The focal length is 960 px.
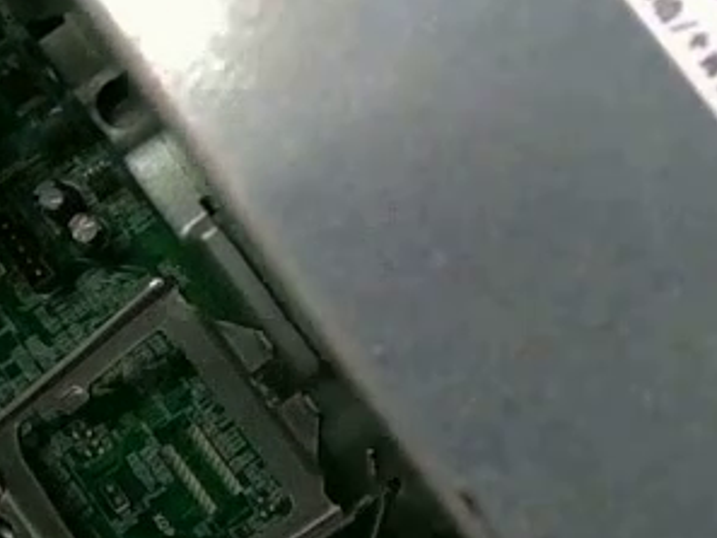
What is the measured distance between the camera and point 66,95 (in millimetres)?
181

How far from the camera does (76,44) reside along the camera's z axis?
18.5cm

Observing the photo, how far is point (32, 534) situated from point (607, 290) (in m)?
0.157

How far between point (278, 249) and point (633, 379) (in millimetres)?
16

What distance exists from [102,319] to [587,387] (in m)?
0.149

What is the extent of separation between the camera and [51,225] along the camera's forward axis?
17.8 cm

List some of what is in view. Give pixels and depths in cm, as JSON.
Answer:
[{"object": "load plate", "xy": [165, 462], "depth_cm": 17.7}, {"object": "power supply", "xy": [599, 182], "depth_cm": 4.1}]

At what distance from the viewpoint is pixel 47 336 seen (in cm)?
17.7

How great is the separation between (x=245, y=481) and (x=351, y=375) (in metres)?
0.144

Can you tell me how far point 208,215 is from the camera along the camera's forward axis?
188 mm

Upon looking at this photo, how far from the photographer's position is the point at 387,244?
0.040 metres

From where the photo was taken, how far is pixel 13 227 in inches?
6.97

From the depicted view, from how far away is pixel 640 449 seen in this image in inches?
1.58

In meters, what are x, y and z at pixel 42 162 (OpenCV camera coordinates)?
(-0.060, -0.020, 0.179)

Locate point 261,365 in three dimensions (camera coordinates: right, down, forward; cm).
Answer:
(-1.8, 1.8, 18.0)
